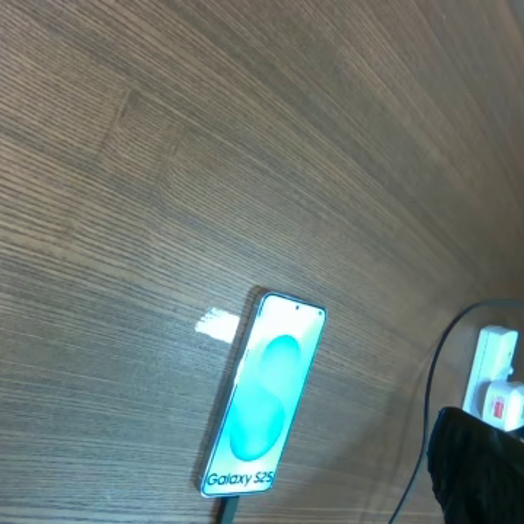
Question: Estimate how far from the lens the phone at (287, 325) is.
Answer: 13.0 inches

